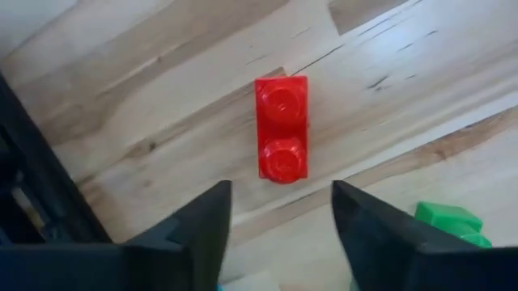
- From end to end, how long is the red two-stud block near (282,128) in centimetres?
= 5.7
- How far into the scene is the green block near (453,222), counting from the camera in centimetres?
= 16.3
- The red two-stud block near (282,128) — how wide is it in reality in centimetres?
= 2.9
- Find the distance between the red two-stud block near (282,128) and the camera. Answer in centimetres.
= 14.2
